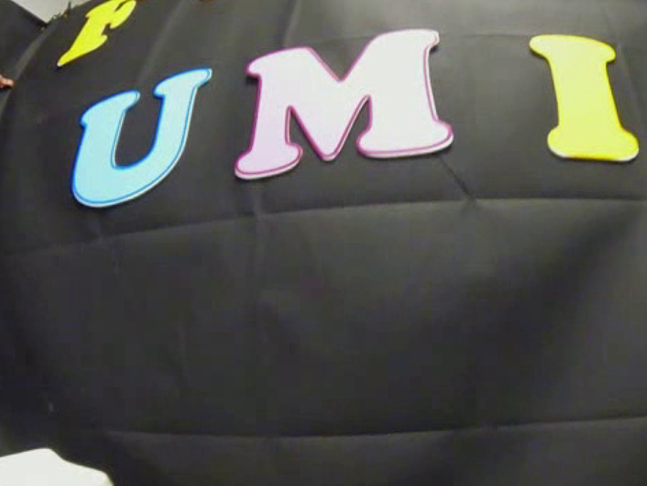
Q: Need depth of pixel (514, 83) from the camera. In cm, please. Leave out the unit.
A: 71.7
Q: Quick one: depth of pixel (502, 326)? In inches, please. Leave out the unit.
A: 24.0
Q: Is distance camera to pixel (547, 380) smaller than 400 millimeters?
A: No
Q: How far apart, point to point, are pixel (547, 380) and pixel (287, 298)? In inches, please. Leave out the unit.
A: 16.7
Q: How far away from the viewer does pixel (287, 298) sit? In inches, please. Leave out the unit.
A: 27.4
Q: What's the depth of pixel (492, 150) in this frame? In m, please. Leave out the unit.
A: 0.691
